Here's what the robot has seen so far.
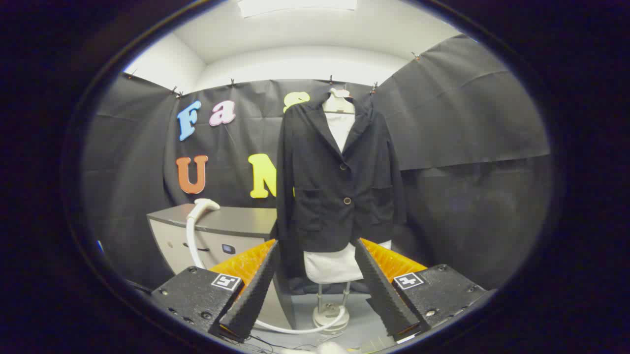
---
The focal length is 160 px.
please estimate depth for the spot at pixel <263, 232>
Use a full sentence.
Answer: The distance between the lens and the spot at pixel <263, 232> is 0.364 m.
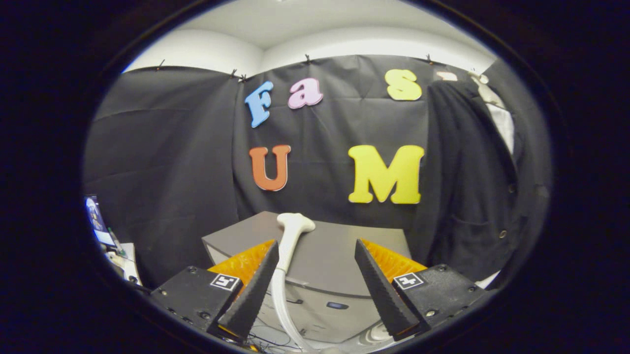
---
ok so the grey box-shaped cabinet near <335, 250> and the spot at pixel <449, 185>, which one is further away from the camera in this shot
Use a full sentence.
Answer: Comparing the spot at pixel <449, 185> and the grey box-shaped cabinet near <335, 250>, the more distant object is the grey box-shaped cabinet near <335, 250>.
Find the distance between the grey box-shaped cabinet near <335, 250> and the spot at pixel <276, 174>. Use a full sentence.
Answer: Going straight from the grey box-shaped cabinet near <335, 250> to the spot at pixel <276, 174> covers 0.699 m.
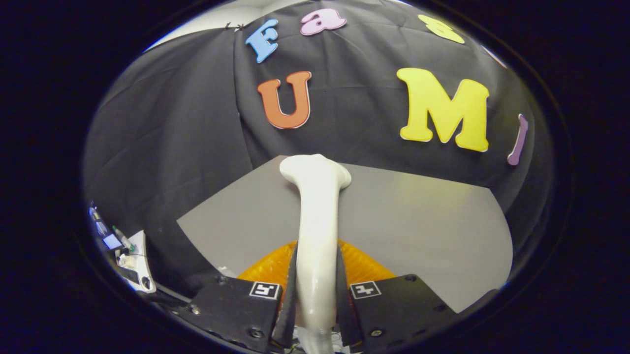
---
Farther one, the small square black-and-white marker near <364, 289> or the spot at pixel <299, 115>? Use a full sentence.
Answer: Given the small square black-and-white marker near <364, 289> and the spot at pixel <299, 115>, the farther one from the lens is the spot at pixel <299, 115>.
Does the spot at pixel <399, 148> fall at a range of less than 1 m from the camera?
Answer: yes
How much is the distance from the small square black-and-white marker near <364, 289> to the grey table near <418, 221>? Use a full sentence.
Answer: The direct distance between the small square black-and-white marker near <364, 289> and the grey table near <418, 221> works out to 0.142 m.
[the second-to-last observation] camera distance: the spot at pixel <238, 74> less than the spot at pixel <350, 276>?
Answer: no
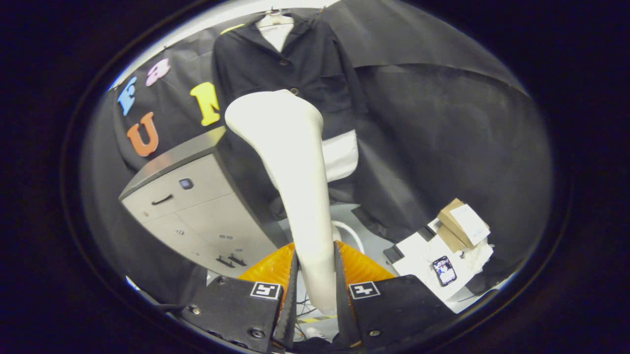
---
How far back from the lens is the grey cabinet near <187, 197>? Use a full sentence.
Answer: The grey cabinet near <187, 197> appears at a camera distance of 0.339 m.
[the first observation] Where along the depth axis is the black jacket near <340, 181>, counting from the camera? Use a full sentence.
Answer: Along the camera's viewing axis, the black jacket near <340, 181> is 0.509 m out.
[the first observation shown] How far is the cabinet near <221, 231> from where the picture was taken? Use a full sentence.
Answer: The cabinet near <221, 231> is at a depth of 0.355 m.
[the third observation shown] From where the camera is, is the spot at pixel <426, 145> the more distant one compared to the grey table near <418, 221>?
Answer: yes
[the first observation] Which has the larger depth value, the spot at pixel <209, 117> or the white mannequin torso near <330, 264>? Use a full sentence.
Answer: From the camera's viewpoint, the farther of the spot at pixel <209, 117> and the white mannequin torso near <330, 264> is the spot at pixel <209, 117>.
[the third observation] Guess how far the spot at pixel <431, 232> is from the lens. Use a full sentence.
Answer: The spot at pixel <431, 232> lies at roughly 0.142 m from the camera.
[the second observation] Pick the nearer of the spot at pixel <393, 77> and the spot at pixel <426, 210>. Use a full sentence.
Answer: Of the spot at pixel <393, 77> and the spot at pixel <426, 210>, the one in front from the camera's view is the spot at pixel <426, 210>.
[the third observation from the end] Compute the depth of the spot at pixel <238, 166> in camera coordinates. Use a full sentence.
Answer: From where the picture was taken, the spot at pixel <238, 166> is about 0.982 m away.
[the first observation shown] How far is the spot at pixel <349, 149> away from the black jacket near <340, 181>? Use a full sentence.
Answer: The Euclidean distance from the spot at pixel <349, 149> to the black jacket near <340, 181> measures 0.133 m.
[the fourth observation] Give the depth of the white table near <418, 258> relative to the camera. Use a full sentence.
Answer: The camera is separated from the white table near <418, 258> by 0.451 m.
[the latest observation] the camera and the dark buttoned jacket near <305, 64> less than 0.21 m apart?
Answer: no
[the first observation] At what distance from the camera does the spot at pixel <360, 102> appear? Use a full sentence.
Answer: From where the picture was taken, the spot at pixel <360, 102> is about 1.097 m away.
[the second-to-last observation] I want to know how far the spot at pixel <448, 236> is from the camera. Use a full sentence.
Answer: The estimated depth of the spot at pixel <448, 236> from the camera is 0.129 m.
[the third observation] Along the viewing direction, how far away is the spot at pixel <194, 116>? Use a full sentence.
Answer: From the lens, the spot at pixel <194, 116> is about 0.521 m away.
